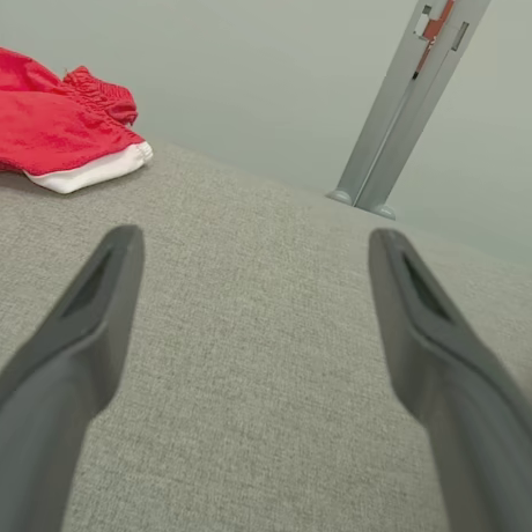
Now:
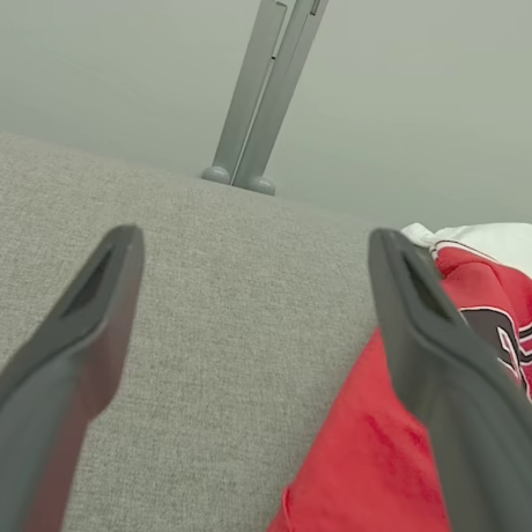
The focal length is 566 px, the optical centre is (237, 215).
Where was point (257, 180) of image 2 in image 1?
[379, 207]
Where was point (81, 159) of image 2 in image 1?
[239, 175]
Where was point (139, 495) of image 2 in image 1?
[323, 488]
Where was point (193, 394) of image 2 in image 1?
[363, 405]
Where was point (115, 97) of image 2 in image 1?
[250, 118]
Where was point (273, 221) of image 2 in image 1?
[418, 250]
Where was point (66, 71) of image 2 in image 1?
[209, 90]
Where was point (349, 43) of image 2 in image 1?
[489, 80]
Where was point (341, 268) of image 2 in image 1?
[489, 304]
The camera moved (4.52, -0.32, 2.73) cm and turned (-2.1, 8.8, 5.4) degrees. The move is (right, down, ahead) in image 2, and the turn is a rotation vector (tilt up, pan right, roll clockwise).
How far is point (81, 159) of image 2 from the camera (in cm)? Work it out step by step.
Match in image 1: (239, 175)
Lens distortion: small
Without the rotation = (239, 175) rotated by (2.1, -8.8, -5.4) degrees = (147, 158)
Shift in x = 147 - 81 = 66 px
Pixels from centre = 147 - 237 = -90 px
Depth = (focal length · move right - pixels from centre · move ahead) / shift = (566 · 4.52 - (-90) · 2.73) / 66 = (2558.32 - (-245.7)) / 66 = 2804.02 / 66 = 42.5 cm
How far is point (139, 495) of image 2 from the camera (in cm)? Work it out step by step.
Match in image 1: (323, 488)
Lens distortion: small
Without the rotation = (323, 488) rotated by (2.1, -8.8, -5.4) degrees = (258, 454)
Shift in x = 258 - 139 = 119 px
Pixels from centre = 258 - 237 = 21 px
Depth = (focal length · move right - pixels from centre · move ahead) / shift = (566 · 4.52 - 21 · 2.73) / 119 = (2558.32 - 57.33) / 119 = 2500.99 / 119 = 21.0 cm
